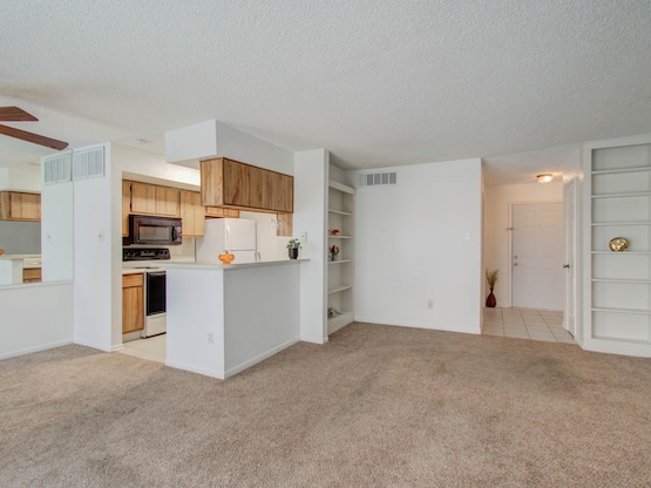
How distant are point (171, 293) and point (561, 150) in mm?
4962

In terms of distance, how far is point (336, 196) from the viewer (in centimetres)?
519

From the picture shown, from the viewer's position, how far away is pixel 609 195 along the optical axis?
12.3ft

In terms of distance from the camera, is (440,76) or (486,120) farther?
(486,120)

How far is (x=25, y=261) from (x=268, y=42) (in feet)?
14.1

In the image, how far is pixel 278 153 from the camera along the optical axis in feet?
13.5

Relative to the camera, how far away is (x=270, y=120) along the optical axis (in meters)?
3.16

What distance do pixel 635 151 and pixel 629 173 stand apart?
0.25 m

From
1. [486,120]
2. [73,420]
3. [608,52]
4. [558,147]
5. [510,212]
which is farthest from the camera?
[510,212]

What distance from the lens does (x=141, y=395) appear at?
2780mm

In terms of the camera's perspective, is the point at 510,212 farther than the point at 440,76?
Yes

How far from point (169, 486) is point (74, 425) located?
3.69 feet

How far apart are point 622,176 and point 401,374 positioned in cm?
356

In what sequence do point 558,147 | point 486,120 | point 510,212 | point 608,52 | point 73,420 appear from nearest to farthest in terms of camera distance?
point 608,52
point 73,420
point 486,120
point 558,147
point 510,212

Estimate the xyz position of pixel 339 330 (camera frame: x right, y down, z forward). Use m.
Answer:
(0.22, 1.29, 4.85)

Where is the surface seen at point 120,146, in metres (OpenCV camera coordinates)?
(-2.49, -1.19, 4.05)

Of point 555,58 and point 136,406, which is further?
point 136,406

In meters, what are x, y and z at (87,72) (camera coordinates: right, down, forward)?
(-1.63, -1.18, 2.29)

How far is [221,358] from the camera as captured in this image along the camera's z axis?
313 cm

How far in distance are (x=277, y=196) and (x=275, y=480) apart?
299cm

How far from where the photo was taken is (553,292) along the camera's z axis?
6.12 metres

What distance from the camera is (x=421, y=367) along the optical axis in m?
3.34

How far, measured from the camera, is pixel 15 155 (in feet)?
14.0
